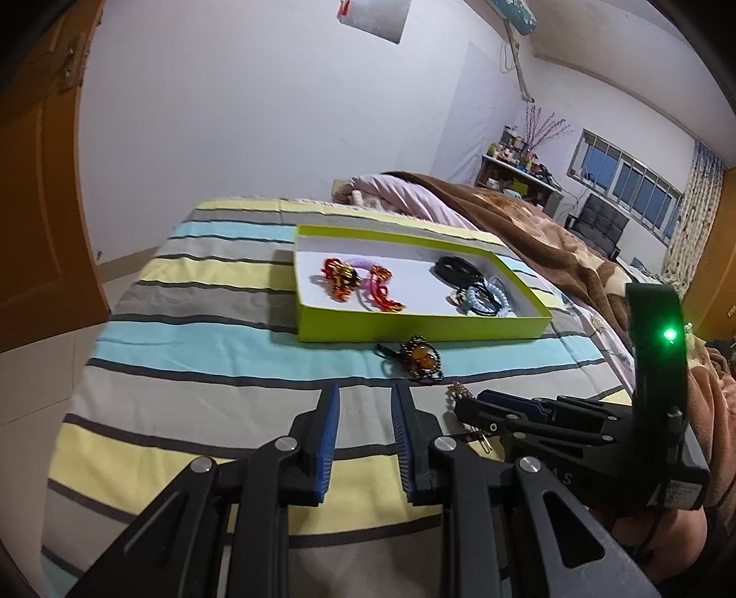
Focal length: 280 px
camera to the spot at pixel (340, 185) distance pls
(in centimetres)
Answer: roughly 144.3 centimetres
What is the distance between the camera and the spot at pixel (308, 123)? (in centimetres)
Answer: roughly 109.5 centimetres
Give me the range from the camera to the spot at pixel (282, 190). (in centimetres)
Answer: roughly 125.7 centimetres
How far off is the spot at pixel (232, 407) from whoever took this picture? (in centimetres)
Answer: roughly 15.6 centimetres
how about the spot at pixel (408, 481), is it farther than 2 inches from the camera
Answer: yes
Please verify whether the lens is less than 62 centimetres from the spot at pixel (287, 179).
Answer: no
